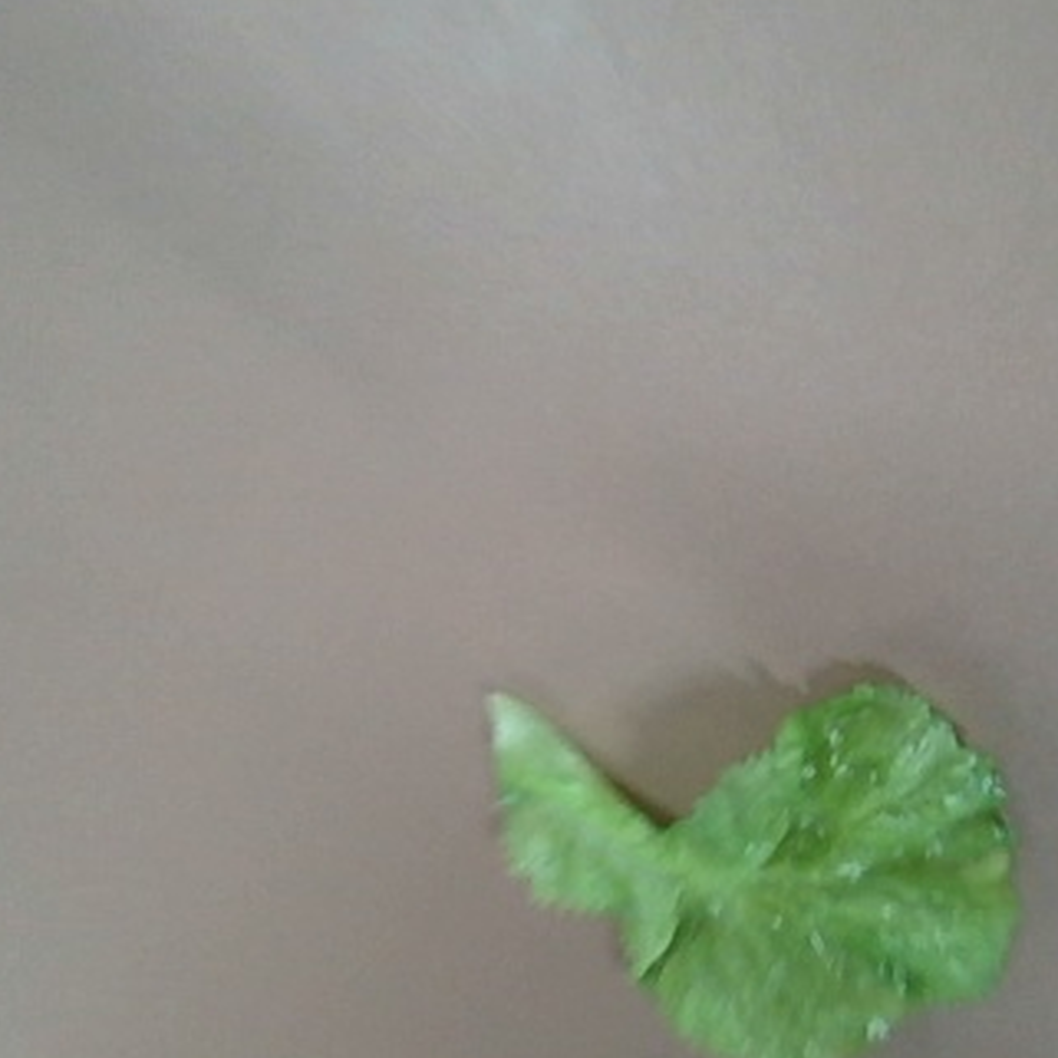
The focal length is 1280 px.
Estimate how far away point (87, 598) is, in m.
0.385
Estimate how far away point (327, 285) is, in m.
0.352
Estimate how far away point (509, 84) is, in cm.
33.3
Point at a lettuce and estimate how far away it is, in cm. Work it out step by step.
Position in the image: (789, 881)
Endpoints: (533, 889), (1014, 876)
Span in the image = sqrt((1014 - 533)^2 + (889 - 876)^2) = 481 px
True span: about 14.5 cm
Depth = focal length * true span / span in the image = 1280 * 14.5 / 481 = 38.6 cm
